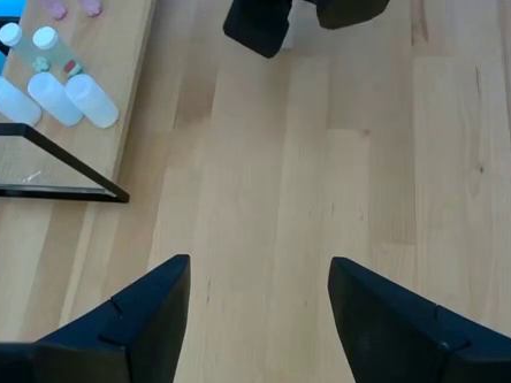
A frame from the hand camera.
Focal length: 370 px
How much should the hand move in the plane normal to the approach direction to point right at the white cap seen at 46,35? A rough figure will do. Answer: Left: 22 cm and up: 10 cm.
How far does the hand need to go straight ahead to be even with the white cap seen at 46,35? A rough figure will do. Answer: 36 cm.
